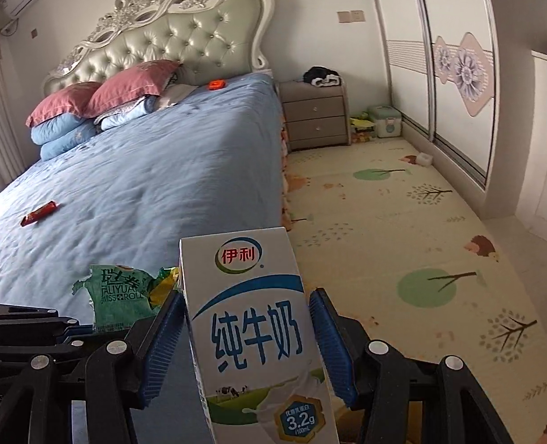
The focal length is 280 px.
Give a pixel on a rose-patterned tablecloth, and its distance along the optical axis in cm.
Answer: I'd need a view that shows the rose-patterned tablecloth, and this one doesn't.
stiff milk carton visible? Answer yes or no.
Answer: Yes
